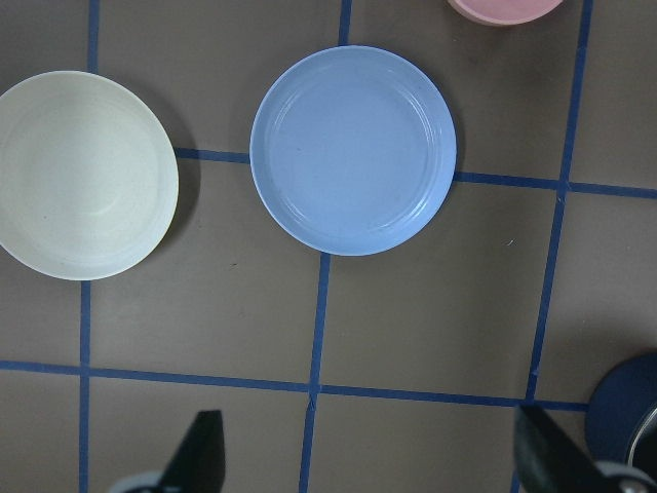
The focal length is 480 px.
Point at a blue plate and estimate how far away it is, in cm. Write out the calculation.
Pixel: (354, 139)
Edge pixels: (353, 46), (353, 255)
Size in pixels = 255 - 46 = 209 px
Physical size: about 20.2 cm
Distance = focal length * physical size / size in pixels = 480 * 20.2 / 209 = 46.4 cm
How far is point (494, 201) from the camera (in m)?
0.499
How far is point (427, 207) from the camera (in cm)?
48.5
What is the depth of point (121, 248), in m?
0.487
